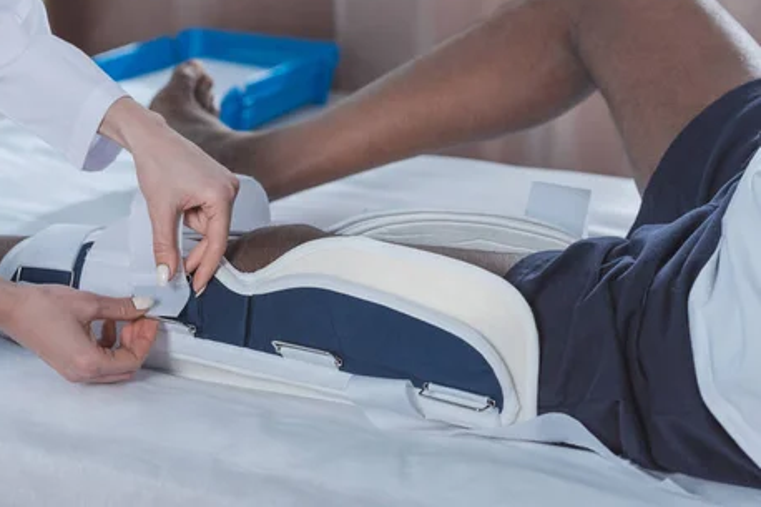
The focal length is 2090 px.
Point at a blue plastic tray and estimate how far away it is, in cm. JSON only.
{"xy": [246, 49], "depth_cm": 293.5}
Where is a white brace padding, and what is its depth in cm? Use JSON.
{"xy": [346, 275], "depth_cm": 164.9}
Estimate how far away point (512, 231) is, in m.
1.827
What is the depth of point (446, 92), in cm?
198.6
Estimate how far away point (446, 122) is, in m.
1.995
